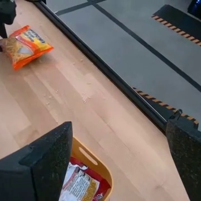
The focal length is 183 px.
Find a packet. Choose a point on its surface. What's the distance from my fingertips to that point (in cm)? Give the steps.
Where the fingertips would meet: at (119, 130), depth ≈ 10.9 cm
Packet: at (27, 45), depth ≈ 48.5 cm
Ahead = object depth - fingertip depth = 48.5 - 10.9 = 37.6 cm
Right of the fingertips ≈ -20.9 cm
Down from the fingertips ≈ -16.5 cm
Total distance = √(ahead² + right² + down²) = √(37.6² + (-20.9)² + (-16.5)²) = 46.1 cm
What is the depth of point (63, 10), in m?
2.112
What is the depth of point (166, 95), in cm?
164.3
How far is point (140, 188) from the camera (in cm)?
38.1
